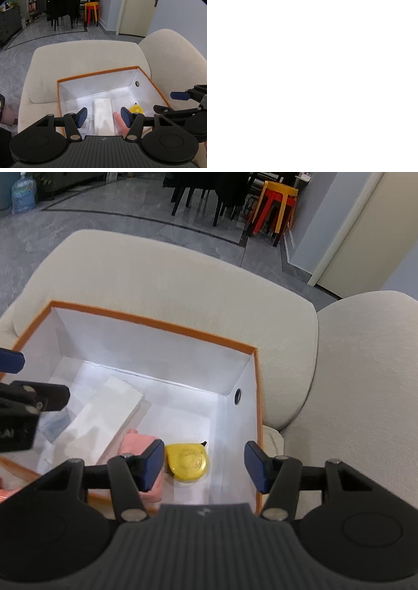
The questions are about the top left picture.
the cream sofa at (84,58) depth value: 15in
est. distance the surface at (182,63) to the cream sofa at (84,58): 16in
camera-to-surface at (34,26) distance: 74in
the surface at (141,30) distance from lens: 65in
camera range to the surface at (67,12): 51in
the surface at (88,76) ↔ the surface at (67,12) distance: 70in
